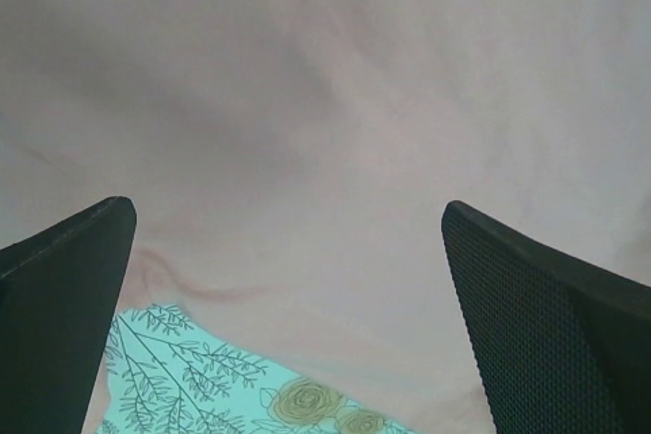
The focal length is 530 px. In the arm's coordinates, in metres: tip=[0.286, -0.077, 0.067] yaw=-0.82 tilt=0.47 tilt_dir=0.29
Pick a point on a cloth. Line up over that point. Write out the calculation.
Cloth: at (303, 34)
Spot straight below the gripper: (253, 135)
Gap right in the picture ~ 0.019 m
Gap up in the picture ~ 0.037 m
Picture right, in the arm's axes = (cos(yaw), sin(yaw)) = (cos(-0.82), sin(-0.82)) = (0.682, -0.731)
Picture up, in the arm's axes = (-sin(yaw), cos(yaw)) = (0.731, 0.682)
Move = gap right * picture right + gap up * picture up = 0.019 * (0.682, -0.731) + 0.037 * (0.731, 0.682) = (0.040, 0.011) m
Goal = tip + move = (0.286, -0.077) + (0.040, 0.011) = (0.326, -0.066) m
Length of the move = sqrt(0.040**2 + 0.011**2) = 0.041 m
Lined up before the move (within 0.02 m)? 0.041 >= 0.02, so no
